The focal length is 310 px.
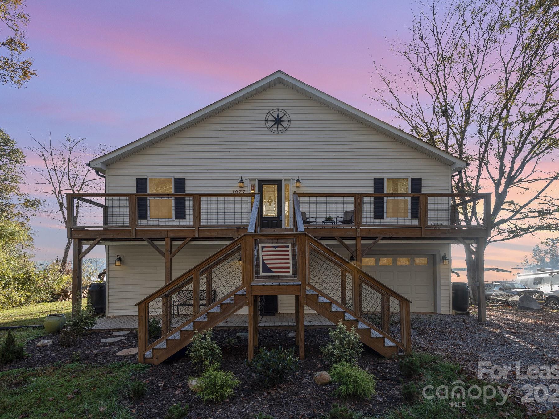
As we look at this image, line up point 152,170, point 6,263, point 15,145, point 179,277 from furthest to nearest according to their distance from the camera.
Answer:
1. point 15,145
2. point 6,263
3. point 152,170
4. point 179,277

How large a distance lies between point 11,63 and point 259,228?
17236 mm

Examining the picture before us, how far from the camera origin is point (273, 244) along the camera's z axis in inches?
256

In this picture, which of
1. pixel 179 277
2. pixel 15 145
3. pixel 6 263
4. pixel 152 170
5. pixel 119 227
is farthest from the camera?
pixel 15 145

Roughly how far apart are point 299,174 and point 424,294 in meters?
6.20

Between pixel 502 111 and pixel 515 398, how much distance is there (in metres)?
14.4

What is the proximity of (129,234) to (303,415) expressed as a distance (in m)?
7.24

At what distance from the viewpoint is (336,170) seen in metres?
11.0

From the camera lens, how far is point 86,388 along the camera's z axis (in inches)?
200

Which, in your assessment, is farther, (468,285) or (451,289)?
(468,285)

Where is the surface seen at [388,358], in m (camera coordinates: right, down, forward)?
(2.12, 2.88, 6.01)

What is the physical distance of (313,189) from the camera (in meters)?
10.9

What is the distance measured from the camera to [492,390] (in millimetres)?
4669

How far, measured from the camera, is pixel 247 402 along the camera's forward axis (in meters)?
4.60

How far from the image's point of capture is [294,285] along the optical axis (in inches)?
243

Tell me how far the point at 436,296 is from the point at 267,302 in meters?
5.98

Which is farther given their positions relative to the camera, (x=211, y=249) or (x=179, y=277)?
(x=211, y=249)

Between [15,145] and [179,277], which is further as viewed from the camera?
[15,145]

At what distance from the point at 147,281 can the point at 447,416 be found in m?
9.68

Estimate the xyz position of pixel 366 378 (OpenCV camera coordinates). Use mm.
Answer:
(1355, 2617, 4808)

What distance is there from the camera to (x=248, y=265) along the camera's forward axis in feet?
20.1

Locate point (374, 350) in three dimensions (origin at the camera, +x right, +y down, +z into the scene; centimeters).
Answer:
(193, 286, 630)

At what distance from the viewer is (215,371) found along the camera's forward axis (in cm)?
495
